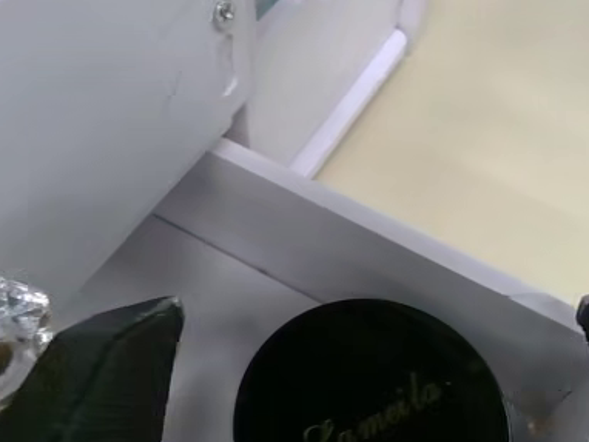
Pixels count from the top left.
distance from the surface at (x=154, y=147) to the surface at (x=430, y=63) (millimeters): 161
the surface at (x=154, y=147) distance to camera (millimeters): 107
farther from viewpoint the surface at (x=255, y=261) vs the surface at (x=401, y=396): surface at (x=255, y=261)
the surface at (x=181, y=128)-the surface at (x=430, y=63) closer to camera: surface at (x=181, y=128)
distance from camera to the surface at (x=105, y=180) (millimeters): 98
